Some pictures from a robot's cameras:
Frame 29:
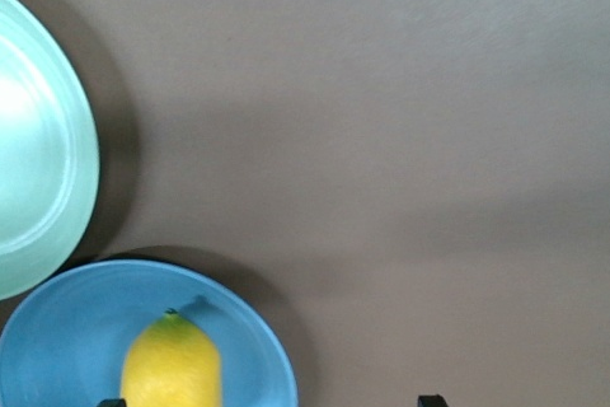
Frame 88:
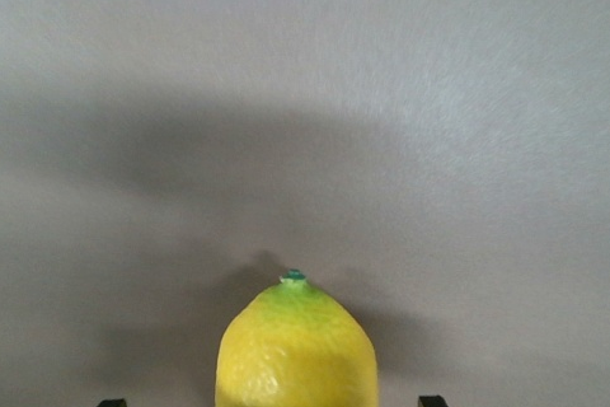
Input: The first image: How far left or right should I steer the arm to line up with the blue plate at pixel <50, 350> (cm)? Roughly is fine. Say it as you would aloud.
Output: Sixteen centimetres to the left
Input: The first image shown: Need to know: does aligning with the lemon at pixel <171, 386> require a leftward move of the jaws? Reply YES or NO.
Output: YES
